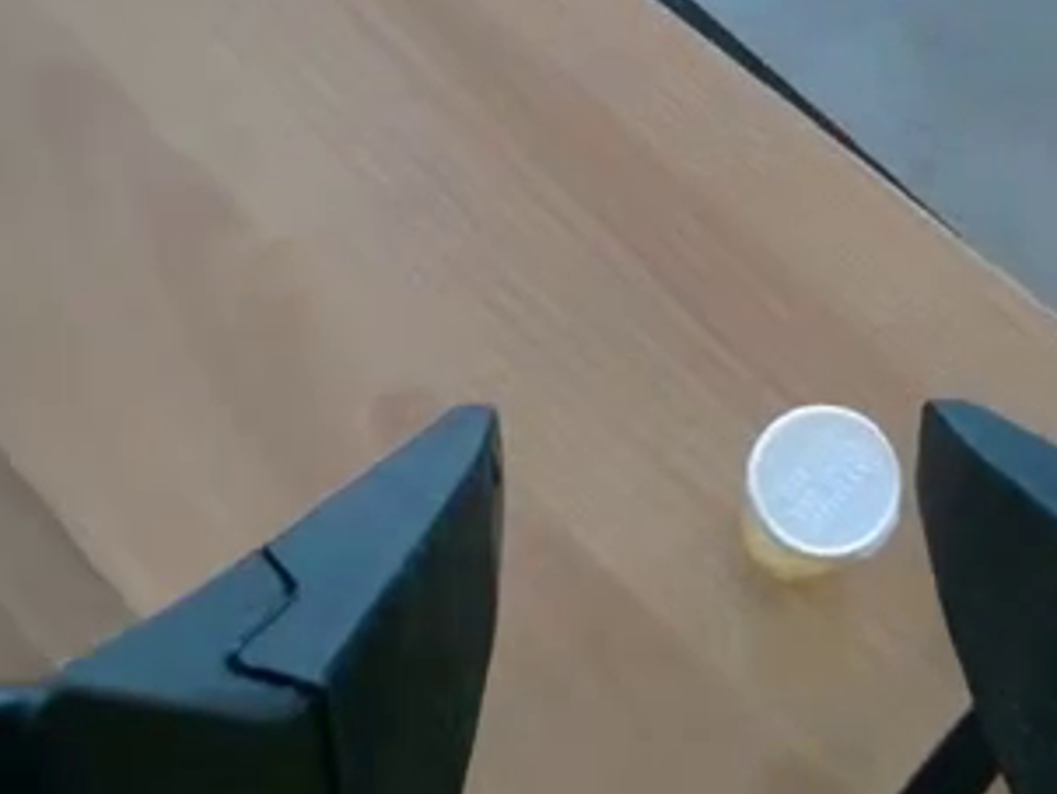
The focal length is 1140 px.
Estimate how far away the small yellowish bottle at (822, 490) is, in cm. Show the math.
Physical size ≈ 2.8 cm
Endpoints: (822, 407), (822, 571)
Apparent size = 571 − 407 = 164 px
Depth = focal length × physical size ÷ apparent size = 1140 × 2.8 ÷ 164 = 19.5 cm
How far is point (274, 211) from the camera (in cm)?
28.2
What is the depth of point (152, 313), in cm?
27.4
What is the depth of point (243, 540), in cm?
25.5
